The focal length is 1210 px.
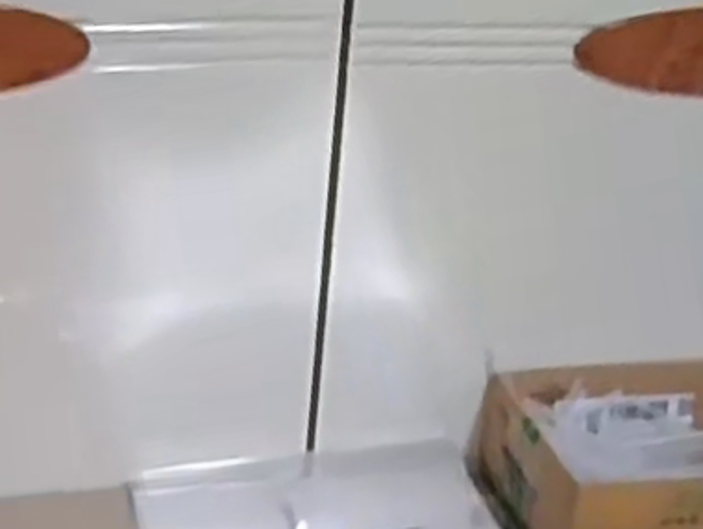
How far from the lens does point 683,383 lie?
0.79 metres

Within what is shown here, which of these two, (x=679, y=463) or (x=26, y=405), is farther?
(x=679, y=463)

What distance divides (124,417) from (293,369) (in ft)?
0.35

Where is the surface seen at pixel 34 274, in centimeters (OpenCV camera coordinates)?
(-18.1, 0.6, 68.4)

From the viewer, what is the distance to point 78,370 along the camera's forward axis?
2.327 ft

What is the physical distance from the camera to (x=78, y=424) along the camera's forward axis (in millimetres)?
711

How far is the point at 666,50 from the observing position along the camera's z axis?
0.69 metres

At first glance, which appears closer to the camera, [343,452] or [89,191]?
[89,191]

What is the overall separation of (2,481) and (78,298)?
0.376 feet

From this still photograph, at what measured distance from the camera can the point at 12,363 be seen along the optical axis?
68.8 cm

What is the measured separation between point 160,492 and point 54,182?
0.663 feet

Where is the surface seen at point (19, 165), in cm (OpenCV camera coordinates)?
(-18.2, -5.4, 65.9)

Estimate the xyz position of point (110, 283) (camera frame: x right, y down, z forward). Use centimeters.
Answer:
(-14.0, 1.1, 69.7)

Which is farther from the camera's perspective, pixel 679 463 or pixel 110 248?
pixel 679 463

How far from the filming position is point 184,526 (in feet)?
2.40

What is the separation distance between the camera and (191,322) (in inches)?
28.15

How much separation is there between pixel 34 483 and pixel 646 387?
1.279ft

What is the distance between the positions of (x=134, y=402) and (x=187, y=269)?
9.1cm

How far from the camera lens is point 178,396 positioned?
2.390ft

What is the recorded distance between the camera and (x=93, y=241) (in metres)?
0.69

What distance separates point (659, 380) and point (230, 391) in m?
0.28
